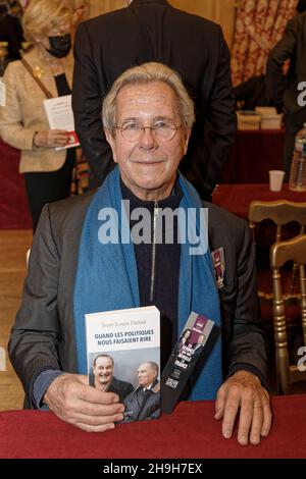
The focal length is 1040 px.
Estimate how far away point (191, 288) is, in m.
2.295
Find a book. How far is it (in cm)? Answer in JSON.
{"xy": [126, 358], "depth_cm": 188.6}
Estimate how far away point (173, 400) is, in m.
2.021
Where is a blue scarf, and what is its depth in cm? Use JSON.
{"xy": [122, 285], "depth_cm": 223.8}
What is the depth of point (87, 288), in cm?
224.4
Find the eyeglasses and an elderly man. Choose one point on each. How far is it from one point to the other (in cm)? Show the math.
Eyeglasses: pixel (156, 130), depth ≈ 229.1 cm
Elderly man: pixel (141, 268), depth ≈ 230.8 cm
Offset across the image ≈ 30.6 cm
Depth offset = 230.8 − 229.1 = 1.7 cm
Distance = √(offset across the image² + depth offset²) = √(30.6² + 1.7²) = 30.6 cm
